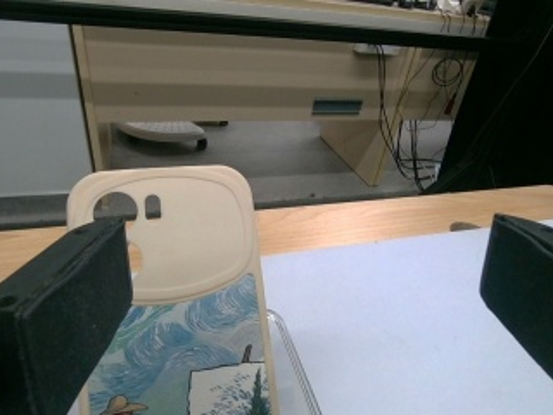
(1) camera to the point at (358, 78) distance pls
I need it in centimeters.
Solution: Estimated at 143.5cm.
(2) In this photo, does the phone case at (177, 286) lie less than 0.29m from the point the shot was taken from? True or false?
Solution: True.
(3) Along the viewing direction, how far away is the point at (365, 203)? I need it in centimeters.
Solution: Roughly 46.4cm from the viewpoint.
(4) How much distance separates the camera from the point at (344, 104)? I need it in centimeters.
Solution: Looks like 148.9cm.
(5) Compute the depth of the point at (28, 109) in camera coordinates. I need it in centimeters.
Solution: Around 110.9cm.
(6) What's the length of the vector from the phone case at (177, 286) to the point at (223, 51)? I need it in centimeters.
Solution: About 121.4cm.
